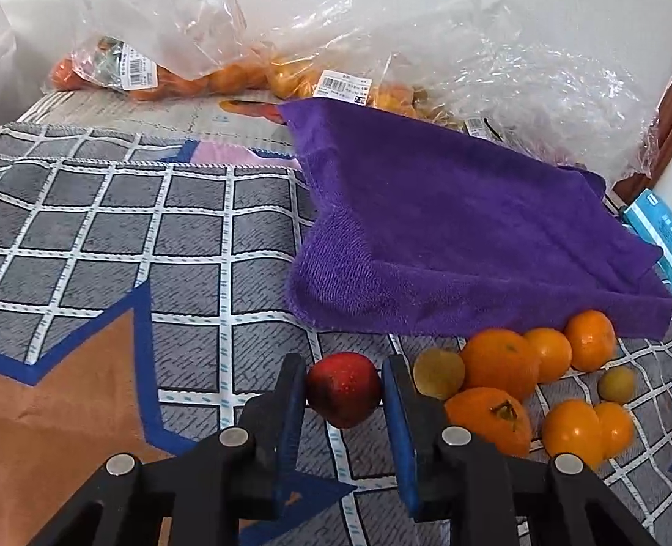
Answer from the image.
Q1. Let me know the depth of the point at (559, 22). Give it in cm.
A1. 39.3 cm.

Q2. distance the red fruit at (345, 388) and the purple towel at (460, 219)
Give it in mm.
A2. 209 mm.

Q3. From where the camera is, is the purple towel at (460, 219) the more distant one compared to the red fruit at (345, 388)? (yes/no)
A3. Yes.

